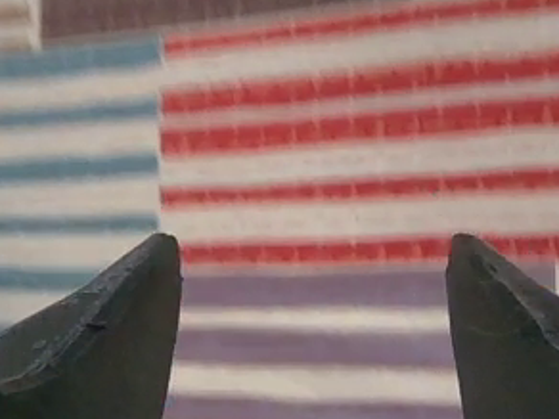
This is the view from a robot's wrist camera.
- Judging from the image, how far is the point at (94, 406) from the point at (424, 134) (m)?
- ~0.217 metres
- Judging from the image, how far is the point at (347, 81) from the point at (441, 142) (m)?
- ~0.046 metres
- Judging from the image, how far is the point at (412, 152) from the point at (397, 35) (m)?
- ~0.047 metres
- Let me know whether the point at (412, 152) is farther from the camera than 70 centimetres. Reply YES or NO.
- NO
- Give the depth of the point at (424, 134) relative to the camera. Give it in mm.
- ~289 millimetres
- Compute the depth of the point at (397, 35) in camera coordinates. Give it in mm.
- ~293 millimetres
